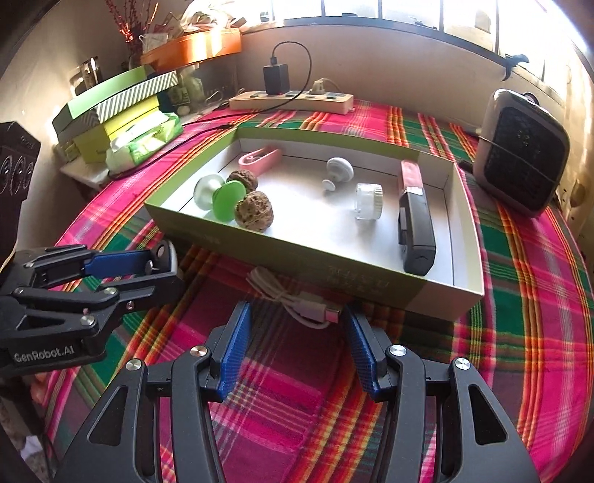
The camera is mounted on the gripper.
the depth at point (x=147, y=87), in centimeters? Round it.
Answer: Around 30 centimeters.
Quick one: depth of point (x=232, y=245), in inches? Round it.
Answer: Maybe 6 inches.
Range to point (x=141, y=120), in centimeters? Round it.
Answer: 28 centimeters from the camera.
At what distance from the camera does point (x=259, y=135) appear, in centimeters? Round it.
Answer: Around 23 centimeters.
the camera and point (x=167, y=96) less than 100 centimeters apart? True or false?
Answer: true
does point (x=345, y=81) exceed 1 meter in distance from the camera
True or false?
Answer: false
